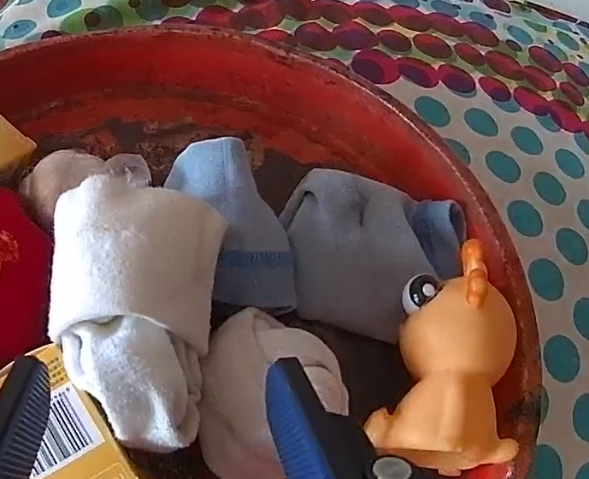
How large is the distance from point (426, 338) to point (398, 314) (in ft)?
0.103

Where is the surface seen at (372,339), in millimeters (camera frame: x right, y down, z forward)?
(34, 41, 218)

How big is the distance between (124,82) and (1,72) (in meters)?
0.069

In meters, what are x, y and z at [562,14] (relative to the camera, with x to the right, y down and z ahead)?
(0.264, -0.198, 0.415)

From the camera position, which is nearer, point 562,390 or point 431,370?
point 431,370

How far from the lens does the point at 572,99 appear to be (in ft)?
1.125

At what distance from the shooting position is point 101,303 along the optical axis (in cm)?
13.6

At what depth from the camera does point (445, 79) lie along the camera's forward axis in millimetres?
327

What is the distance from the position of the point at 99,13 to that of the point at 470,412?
0.987 ft

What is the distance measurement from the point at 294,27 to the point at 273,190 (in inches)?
5.46

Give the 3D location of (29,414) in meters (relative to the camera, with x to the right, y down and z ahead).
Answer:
(-0.050, 0.035, 0.088)

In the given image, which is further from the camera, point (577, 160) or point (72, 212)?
point (577, 160)

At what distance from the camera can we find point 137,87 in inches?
10.80

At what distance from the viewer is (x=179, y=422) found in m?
0.137

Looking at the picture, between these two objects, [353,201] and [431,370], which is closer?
[431,370]

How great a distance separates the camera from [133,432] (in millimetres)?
132

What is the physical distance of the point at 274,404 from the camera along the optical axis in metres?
0.113

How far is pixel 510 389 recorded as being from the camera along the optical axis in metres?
0.181

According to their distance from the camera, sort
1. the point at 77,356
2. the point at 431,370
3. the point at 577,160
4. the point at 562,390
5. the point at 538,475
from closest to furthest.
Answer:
the point at 77,356, the point at 431,370, the point at 538,475, the point at 562,390, the point at 577,160

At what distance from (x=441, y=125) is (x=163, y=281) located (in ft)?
0.702

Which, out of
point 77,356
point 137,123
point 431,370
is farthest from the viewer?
point 137,123

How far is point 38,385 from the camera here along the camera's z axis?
3.75 inches

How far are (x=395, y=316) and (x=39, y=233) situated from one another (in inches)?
5.64
